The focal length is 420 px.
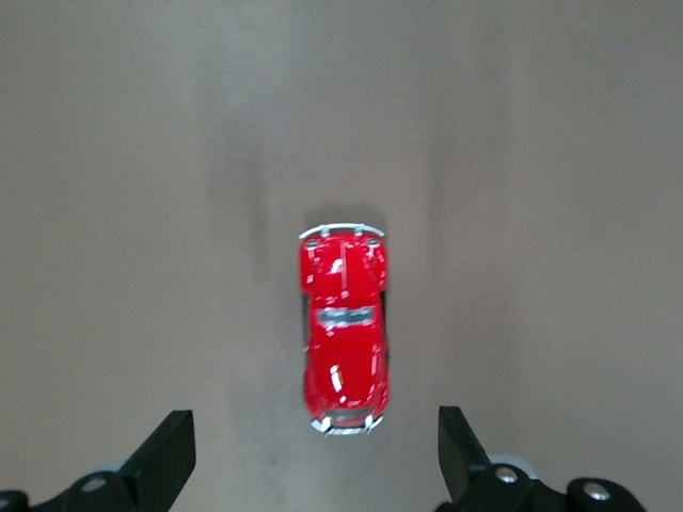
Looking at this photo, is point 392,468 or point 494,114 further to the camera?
point 392,468

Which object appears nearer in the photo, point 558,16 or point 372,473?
point 558,16

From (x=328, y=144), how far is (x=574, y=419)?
22.0 cm

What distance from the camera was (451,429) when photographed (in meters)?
0.131

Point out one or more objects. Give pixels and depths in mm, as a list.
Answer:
- toy (345, 333): 201 mm

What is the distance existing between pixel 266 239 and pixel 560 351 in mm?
183

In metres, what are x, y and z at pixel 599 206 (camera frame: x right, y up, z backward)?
(0.142, 0.030, -0.229)

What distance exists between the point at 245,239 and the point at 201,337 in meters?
0.062

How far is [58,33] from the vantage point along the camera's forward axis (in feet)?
0.665

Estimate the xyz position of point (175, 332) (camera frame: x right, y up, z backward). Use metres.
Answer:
(-0.095, -0.040, -0.230)

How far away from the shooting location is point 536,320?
23.8cm

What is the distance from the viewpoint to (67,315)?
0.226m

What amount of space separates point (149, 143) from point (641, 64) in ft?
0.859

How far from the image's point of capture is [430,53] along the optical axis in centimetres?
21.2

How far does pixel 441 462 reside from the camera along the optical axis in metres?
0.144

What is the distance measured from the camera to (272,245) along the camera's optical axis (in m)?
0.225

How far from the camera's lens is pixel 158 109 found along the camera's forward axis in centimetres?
21.1
